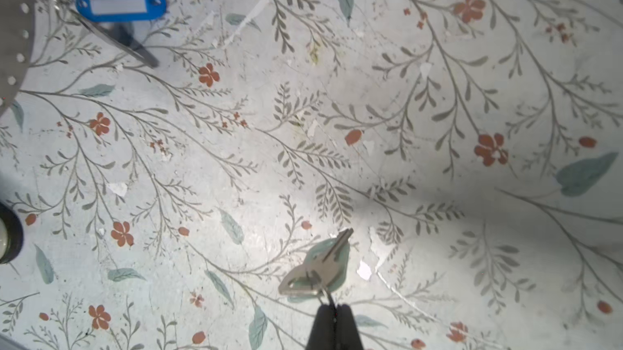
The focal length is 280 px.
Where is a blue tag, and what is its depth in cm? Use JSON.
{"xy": [113, 3], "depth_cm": 17.0}
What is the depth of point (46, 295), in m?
0.209
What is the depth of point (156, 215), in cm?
19.1
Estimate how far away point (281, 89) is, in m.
0.174
